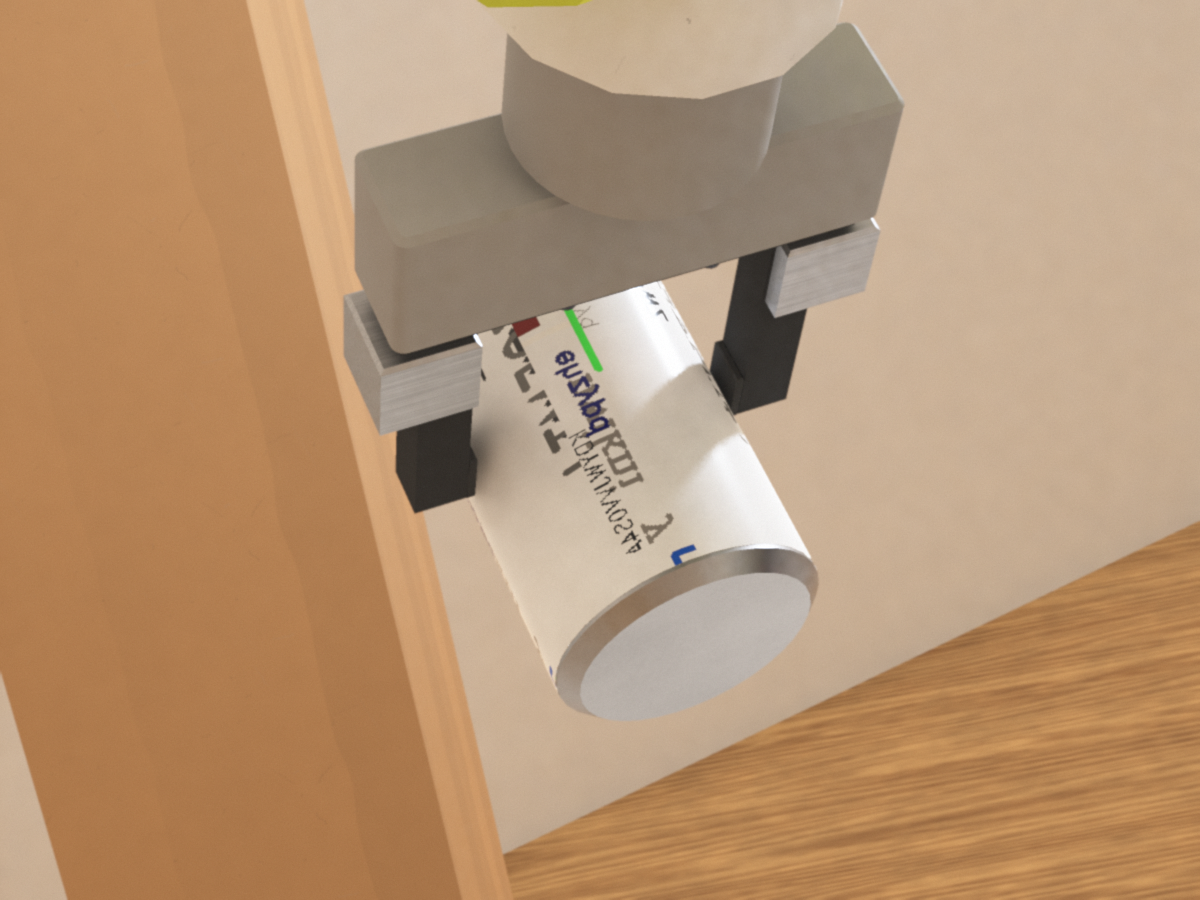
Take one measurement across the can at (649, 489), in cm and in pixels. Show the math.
Physical size ≈ 6.4 cm
Endpoints: (497, 561), (748, 444)
Size in pixels = sqrt((748 - 497)^2 + (561 - 444)^2) = 277 px
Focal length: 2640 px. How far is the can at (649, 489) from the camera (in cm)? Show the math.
Depth = focal length * physical size / size in pixels = 2640 * 6.4 / 277 = 61.0 cm
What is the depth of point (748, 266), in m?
0.606
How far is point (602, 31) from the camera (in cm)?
47.1
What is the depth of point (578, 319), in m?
0.617
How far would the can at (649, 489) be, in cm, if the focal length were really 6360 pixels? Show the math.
Depth = focal length * physical size / size in pixels = 6360 * 6.4 / 277 = 146.9 cm
